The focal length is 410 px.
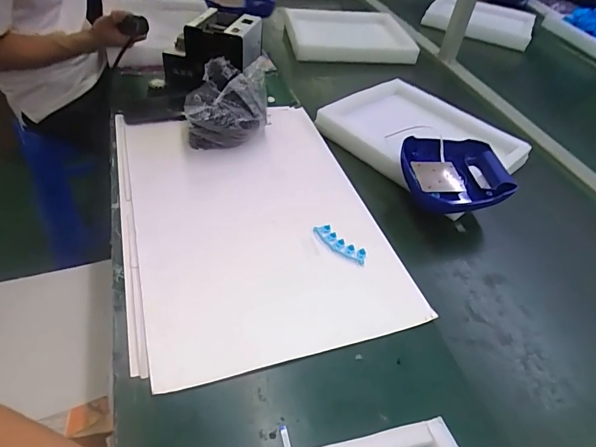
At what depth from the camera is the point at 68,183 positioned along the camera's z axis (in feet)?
5.086

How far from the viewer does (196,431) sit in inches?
17.16

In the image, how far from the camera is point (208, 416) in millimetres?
448

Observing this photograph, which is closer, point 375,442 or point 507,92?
point 375,442

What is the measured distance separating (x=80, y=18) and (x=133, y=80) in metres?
0.365

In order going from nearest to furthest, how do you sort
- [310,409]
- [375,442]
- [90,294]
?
[375,442] < [310,409] < [90,294]

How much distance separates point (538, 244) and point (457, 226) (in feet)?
0.629

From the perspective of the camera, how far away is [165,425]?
439 millimetres

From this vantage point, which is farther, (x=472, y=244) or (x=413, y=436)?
(x=472, y=244)

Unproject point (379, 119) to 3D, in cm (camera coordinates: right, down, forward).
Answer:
(19.1, -24.2, 96.3)

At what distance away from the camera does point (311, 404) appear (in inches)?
19.07

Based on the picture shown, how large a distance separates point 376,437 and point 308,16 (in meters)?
1.250

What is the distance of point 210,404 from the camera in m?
0.457

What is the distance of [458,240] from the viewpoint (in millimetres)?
739

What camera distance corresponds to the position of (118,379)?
46.3 centimetres

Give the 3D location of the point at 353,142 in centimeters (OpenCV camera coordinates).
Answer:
(10.7, -15.7, 80.2)

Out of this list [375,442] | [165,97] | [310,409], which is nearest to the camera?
[375,442]

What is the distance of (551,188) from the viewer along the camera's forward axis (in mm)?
846

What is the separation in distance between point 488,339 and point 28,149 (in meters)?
1.477

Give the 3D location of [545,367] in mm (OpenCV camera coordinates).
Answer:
(325, 190, 543)

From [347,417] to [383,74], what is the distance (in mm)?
979

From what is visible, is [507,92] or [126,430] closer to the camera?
[126,430]

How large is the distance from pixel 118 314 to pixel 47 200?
1419mm
